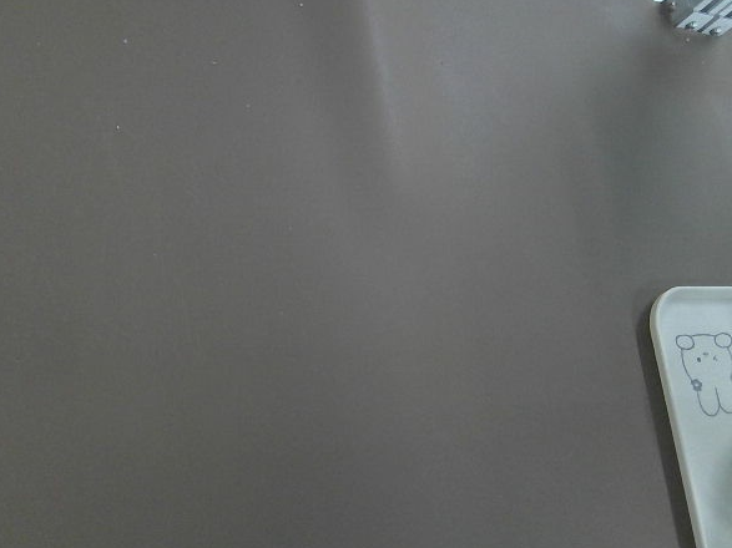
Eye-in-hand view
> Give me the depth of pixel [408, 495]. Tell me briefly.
34.3 centimetres or so.
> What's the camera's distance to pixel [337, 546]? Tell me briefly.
Looks like 32.2 centimetres.
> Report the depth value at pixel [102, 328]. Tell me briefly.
Approximately 31.5 centimetres.
